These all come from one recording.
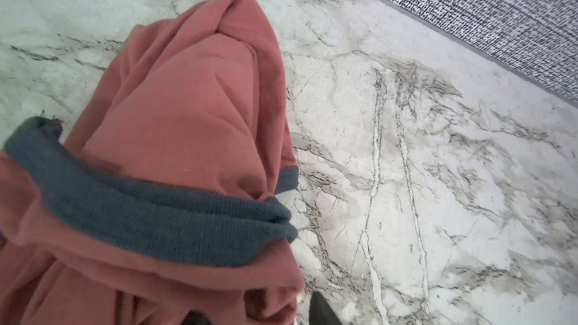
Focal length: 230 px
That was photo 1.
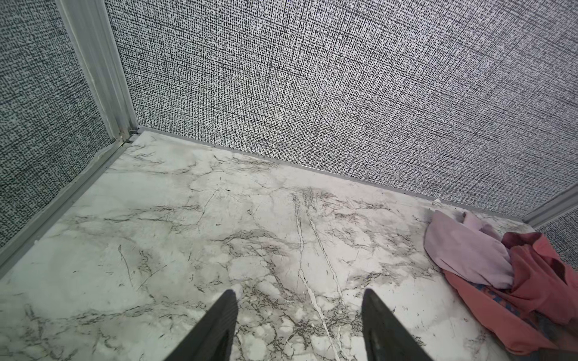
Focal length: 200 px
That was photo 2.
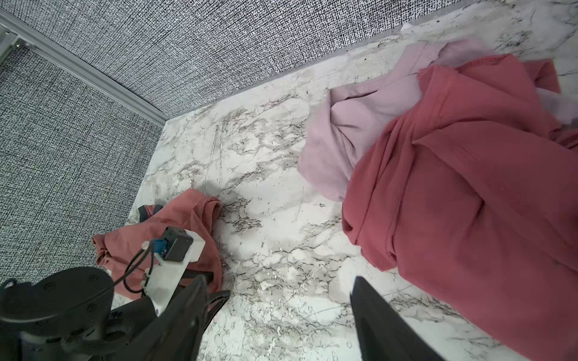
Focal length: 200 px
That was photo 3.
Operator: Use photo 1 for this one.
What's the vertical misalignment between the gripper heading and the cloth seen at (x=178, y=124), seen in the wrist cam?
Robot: A correction of 6.1 cm up.
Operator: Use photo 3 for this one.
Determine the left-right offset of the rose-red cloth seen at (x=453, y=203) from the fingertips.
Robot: That's 14.9 cm to the right.
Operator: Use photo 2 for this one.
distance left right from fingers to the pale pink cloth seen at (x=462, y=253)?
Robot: Estimate: 31.7 cm to the right.
